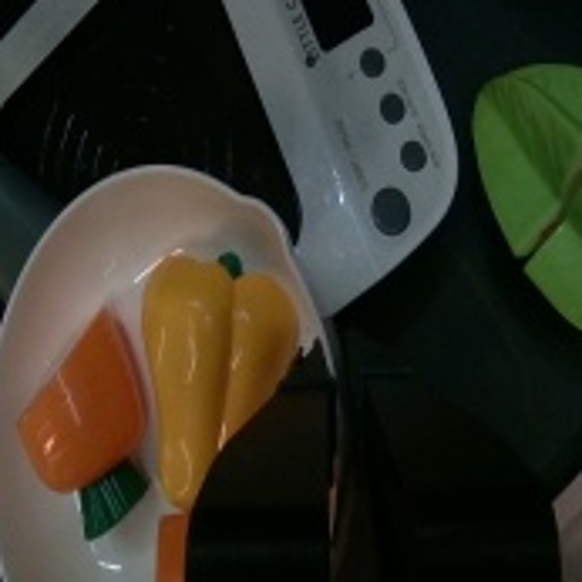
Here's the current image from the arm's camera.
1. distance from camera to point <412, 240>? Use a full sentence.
The scene depth at point <412, 240> is 17 cm.
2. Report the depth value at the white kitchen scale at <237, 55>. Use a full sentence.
The distance between the lens and the white kitchen scale at <237, 55> is 19 cm.
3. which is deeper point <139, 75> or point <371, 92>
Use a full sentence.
As for point <139, 75> and point <371, 92>, the farther away is point <139, 75>.
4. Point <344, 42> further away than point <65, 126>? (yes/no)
No
